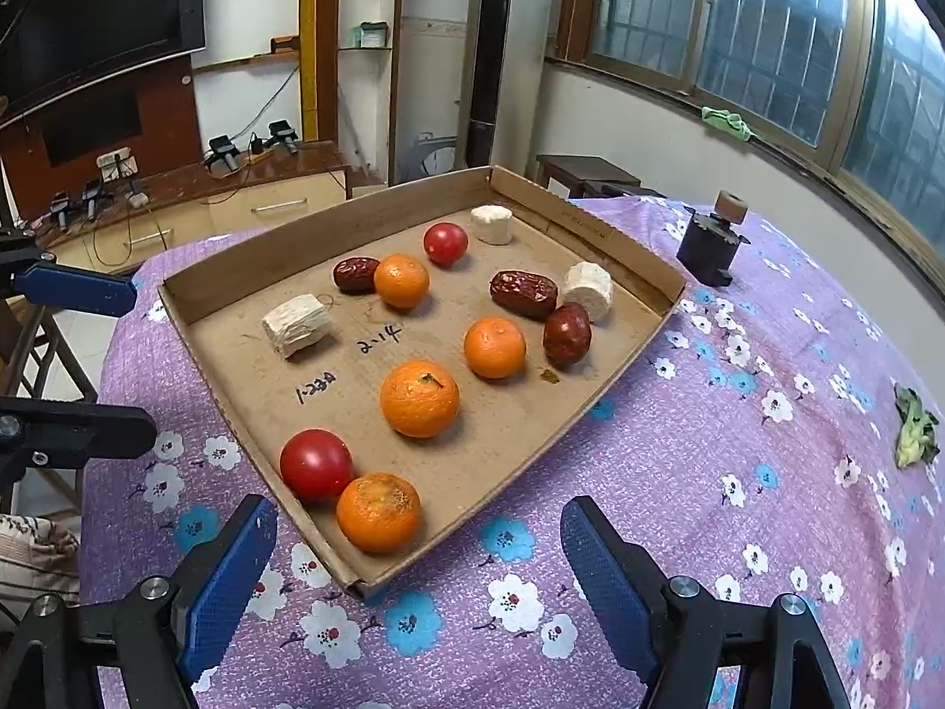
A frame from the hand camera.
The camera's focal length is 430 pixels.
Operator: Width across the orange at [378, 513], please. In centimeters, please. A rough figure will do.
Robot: approximately 3cm
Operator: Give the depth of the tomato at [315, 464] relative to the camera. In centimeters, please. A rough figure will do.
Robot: approximately 16cm
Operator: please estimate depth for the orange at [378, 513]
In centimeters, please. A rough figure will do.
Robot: approximately 15cm
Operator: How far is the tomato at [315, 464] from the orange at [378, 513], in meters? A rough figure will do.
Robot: approximately 0.03m
